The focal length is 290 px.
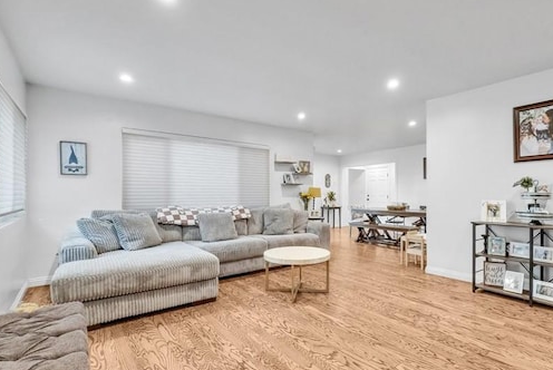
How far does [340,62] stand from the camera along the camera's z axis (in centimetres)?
290

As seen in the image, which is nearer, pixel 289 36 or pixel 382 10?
pixel 382 10

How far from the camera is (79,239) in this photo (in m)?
3.23

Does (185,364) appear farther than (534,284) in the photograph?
No

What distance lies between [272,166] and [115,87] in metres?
2.76

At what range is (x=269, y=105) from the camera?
4.39 meters

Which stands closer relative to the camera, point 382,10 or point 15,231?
point 382,10

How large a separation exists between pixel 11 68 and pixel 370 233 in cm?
631

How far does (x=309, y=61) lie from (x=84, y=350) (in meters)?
2.77

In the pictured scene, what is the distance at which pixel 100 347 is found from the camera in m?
2.21

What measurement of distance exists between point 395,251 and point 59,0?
562 cm

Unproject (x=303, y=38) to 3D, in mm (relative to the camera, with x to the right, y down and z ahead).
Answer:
(244, -1219, 2466)

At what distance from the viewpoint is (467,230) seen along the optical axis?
11.1ft

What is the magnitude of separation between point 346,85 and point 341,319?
8.58ft

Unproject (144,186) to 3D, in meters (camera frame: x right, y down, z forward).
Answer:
(-1.90, 0.04, 4.49)

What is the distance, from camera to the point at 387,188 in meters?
8.80

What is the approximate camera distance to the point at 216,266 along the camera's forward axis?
9.91 ft

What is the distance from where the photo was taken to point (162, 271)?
276 centimetres

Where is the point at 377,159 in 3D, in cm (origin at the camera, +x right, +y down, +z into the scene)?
(316, -77, 874)

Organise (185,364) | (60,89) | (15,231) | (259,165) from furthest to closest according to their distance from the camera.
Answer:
1. (259,165)
2. (60,89)
3. (15,231)
4. (185,364)

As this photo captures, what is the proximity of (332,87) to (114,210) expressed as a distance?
3.26 metres

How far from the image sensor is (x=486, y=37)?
7.47ft

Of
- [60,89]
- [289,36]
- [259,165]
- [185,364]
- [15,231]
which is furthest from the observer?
[259,165]
